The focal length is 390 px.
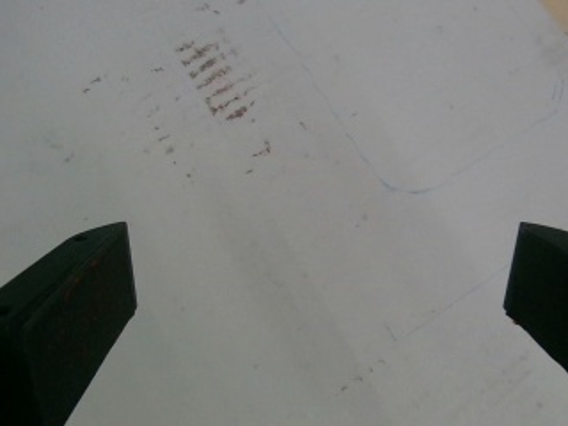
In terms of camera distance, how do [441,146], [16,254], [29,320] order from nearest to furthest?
[29,320], [16,254], [441,146]

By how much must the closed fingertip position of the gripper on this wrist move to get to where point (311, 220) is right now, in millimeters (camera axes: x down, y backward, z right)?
(-3, -151, 11)

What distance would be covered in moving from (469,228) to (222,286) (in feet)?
0.576

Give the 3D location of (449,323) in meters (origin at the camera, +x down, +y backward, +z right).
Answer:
(0.074, -0.256, 0.110)

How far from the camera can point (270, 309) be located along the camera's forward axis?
0.249 metres

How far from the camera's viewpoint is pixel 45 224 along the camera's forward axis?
0.250m

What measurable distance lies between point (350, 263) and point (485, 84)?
6.99 inches

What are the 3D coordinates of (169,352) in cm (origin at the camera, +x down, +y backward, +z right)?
(8.7, -23.9, -7.1)

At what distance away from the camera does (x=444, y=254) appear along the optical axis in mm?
266

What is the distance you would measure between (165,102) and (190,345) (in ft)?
0.550

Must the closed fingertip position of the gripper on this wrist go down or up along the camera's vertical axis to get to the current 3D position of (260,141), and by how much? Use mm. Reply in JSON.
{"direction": "up", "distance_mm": 59}

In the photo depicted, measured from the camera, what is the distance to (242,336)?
24.4cm

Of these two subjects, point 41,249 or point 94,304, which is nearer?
point 94,304

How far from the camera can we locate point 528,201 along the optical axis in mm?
279

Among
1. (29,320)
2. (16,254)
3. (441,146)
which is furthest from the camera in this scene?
(441,146)

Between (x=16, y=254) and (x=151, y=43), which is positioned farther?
(x=151, y=43)

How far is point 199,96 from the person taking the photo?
277 millimetres

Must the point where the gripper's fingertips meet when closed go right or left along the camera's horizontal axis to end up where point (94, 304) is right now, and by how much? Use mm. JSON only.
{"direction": "left", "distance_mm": 45}

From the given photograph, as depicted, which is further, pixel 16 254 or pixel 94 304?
pixel 16 254

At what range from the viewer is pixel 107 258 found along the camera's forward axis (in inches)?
3.15

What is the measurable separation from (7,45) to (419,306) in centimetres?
34.3

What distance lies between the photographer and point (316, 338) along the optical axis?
9.74 inches

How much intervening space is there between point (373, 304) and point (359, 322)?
15 mm

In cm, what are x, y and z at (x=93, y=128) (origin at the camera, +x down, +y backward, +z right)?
(-5.9, -26.6, -13.3)

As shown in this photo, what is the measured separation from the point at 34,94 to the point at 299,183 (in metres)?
0.196

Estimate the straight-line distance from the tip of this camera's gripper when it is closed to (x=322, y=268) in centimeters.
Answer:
14.9

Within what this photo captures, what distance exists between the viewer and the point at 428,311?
25.6 cm
